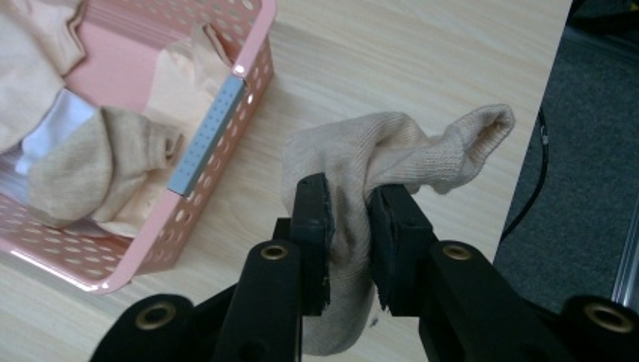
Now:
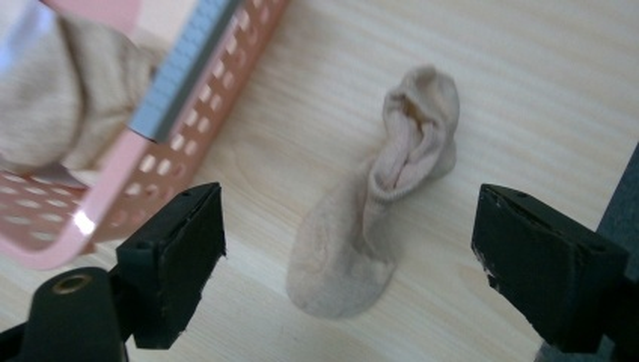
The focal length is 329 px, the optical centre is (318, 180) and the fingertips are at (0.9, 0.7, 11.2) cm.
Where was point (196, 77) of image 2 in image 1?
[211, 150]
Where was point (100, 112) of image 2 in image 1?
[125, 176]
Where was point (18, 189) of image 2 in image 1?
[60, 239]
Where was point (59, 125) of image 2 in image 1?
[95, 187]
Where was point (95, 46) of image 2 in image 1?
[126, 127]
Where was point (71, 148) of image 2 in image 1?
[101, 205]
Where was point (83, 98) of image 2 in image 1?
[113, 166]
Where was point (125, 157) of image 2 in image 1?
[165, 208]
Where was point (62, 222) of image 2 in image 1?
[101, 262]
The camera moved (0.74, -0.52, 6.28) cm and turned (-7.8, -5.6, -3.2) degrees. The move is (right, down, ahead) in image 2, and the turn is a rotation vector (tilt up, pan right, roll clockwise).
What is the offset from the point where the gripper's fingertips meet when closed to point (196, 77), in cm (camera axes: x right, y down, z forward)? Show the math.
Same point in image 1: (211, 150)
Lens distortion: small
With the camera's turn undone = (211, 150) rotated by (7.8, 5.6, 3.2) degrees = (247, 100)
Shift in x = 247 − 196 = 51 px
Pixels from centre = 247 − 318 = -71 px
Depth = (focal length × move right − pixels from centre × move ahead) / shift = (329 × 0.74 − (-71) × 6.28) / 51 = (243.46 − (-445.88)) / 51 = 689.34 / 51 = 13.5 cm
Right of the camera = (x − centre x) × depth / focal length = (196 − 318) × 13.5 / 329 = -5.0 cm
Down from the camera = (y − centre y) × depth / focal length = (77 − 180) × 13.5 / 329 = -4.2 cm
From the fingertips = (right, down, depth) − fingertips = (-5.0, -4.2, 13.5) − (0.9, 0.7, 11.2) = (-5.9, -4.9, 2.3) cm
If I closed now, would that point be between the fingertips? no
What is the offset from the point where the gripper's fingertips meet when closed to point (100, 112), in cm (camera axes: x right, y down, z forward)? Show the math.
Same point in image 1: (125, 176)
Lens distortion: small
With the camera's turn undone = (125, 176) rotated by (7.8, 5.6, 3.2) degrees = (166, 123)
Shift in x = 166 − 100 = 66 px
Pixels from centre = 166 − 318 = -152 px
Depth = (focal length × move right − pixels from centre × move ahead) / shift = (329 × 0.74 − (-152) × 6.28) / 66 = (243.46 − (-954.56)) / 66 = 1198.02 / 66 = 18.2 cm
Right of the camera = (x − centre x) × depth / focal length = (100 − 318) × 18.2 / 329 = -12.1 cm
Down from the camera = (y − centre y) × depth / focal length = (112 − 180) × 18.2 / 329 = -3.8 cm
From the fingertips = (right, down, depth) − fingertips = (-12.1, -3.8, 18.2) − (0.9, 0.7, 11.2) = (-13.0, -4.5, 7.0) cm
If I closed now, would that point be between the fingertips? no
